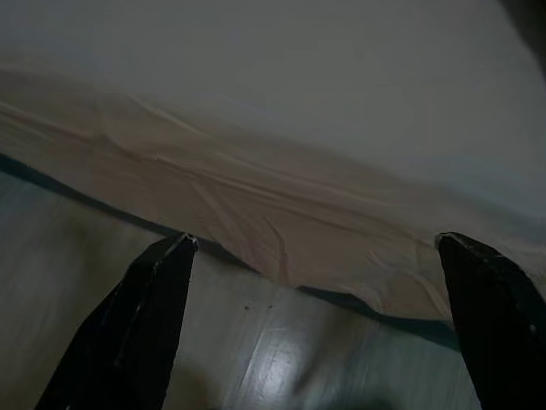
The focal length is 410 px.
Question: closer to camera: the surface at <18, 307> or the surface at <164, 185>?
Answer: the surface at <164, 185>

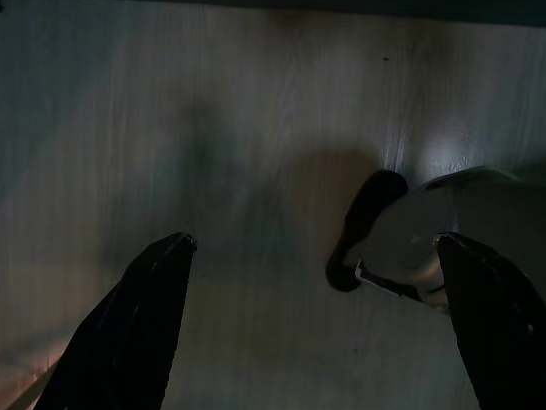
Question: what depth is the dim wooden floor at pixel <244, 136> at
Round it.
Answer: around 59 centimetres

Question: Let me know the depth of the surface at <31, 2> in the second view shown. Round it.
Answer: around 62 centimetres

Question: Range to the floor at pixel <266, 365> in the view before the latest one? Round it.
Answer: around 61 centimetres

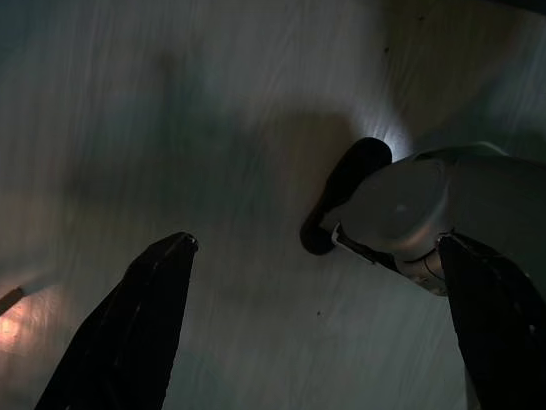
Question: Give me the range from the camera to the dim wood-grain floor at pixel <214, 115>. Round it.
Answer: around 56 centimetres

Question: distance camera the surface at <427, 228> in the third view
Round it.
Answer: around 24 centimetres

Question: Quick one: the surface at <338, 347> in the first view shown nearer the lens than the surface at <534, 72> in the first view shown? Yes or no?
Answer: no

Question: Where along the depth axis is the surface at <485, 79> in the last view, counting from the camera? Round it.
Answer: around 53 centimetres

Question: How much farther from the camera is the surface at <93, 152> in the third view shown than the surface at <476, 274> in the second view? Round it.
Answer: 49 centimetres

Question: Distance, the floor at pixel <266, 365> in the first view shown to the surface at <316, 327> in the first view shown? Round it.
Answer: around 10 centimetres

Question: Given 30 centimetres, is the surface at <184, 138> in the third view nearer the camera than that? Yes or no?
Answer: no

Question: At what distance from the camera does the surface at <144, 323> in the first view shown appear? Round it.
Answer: around 8 centimetres

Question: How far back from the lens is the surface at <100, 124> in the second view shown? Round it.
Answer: around 62 centimetres

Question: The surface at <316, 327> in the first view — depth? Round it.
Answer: around 64 centimetres

